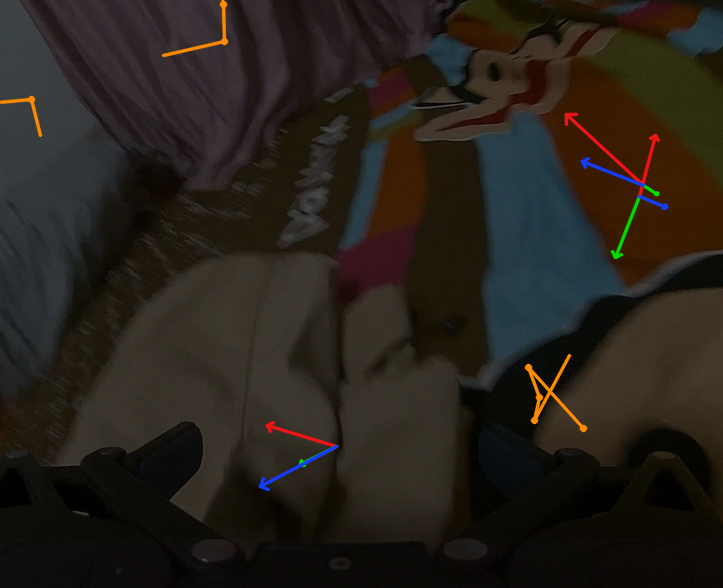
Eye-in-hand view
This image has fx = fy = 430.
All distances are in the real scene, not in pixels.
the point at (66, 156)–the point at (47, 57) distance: 50 centimeters.
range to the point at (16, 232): 78 centimeters.
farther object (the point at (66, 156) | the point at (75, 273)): The point at (66, 156).
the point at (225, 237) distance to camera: 62 centimeters.
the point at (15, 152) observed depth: 126 centimeters.
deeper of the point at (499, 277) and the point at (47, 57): The point at (47, 57).
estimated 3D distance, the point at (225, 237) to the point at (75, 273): 47 centimeters.
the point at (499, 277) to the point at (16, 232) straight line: 106 centimeters.
